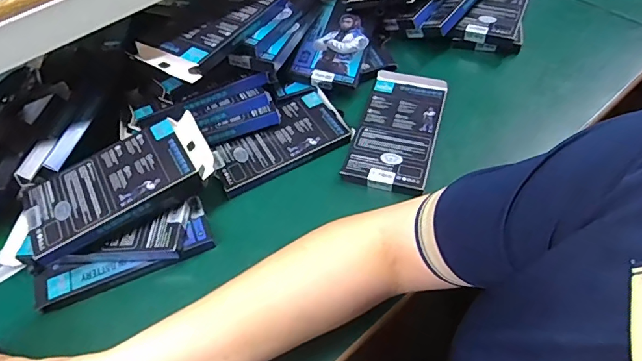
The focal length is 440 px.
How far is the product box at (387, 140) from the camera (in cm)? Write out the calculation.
Edge pixels: (407, 74), (380, 188)
True span ≈ 14.6 cm
Apparent span = √((407 - 380)² + (188 - 74)²) = 117 px
Depth = focal length · true span / apparent span = 440 · 14.6 / 117 = 54.9 cm
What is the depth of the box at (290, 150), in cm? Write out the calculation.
Edge pixels: (214, 174), (339, 113)
True span ≈ 17.3 cm
Apparent span = √((339 - 214)² + (174 - 113)²) = 139 px
Depth = focal length · true span / apparent span = 440 · 17.3 / 139 = 54.8 cm
